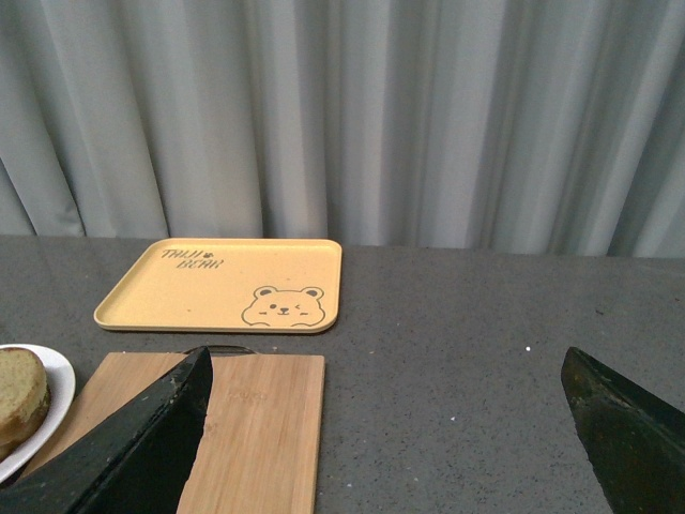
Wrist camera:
measured distance the spot at pixel [145, 425] to the spot at pixel [655, 300] (centimeters) = 69.4
measured distance the spot at pixel [653, 442] to the spot at pixel [262, 134] (centimeters) = 66.2
measured distance the spot at pixel [79, 191] to the spot at pixel [256, 270] (centimeters) = 34.9
